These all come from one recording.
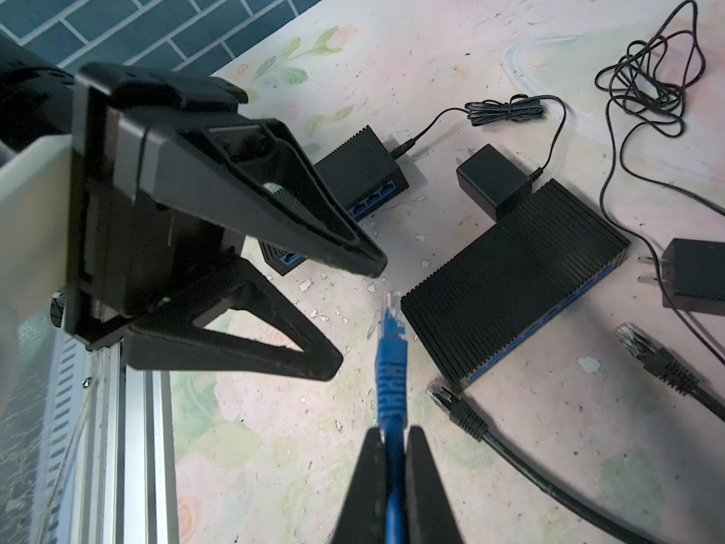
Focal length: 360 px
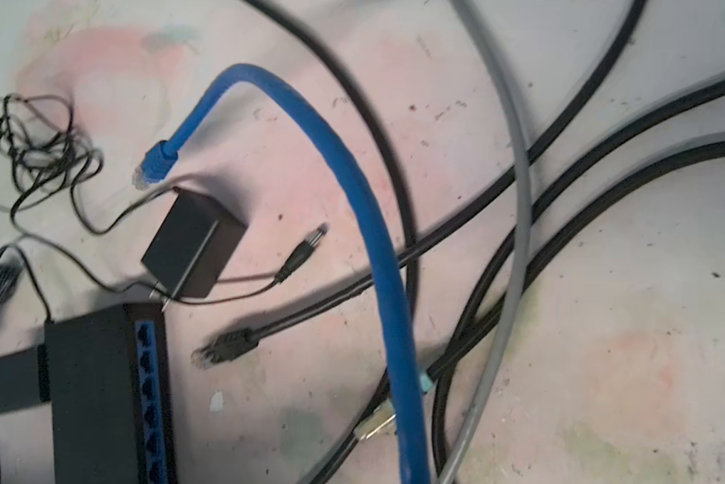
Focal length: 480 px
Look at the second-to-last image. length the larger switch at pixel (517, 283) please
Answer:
0.140 meters.
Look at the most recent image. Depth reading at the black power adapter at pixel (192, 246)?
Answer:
0.266 meters.
